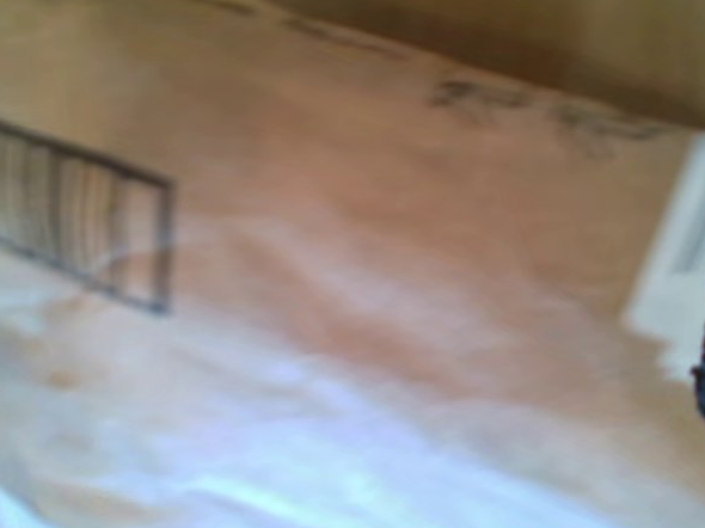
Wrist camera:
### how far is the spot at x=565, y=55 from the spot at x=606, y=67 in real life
approximately 0.01 m

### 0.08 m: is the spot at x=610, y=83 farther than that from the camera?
yes

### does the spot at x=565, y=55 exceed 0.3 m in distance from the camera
no

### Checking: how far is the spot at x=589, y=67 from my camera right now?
approximately 0.20 m

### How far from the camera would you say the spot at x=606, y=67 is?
approximately 0.20 m

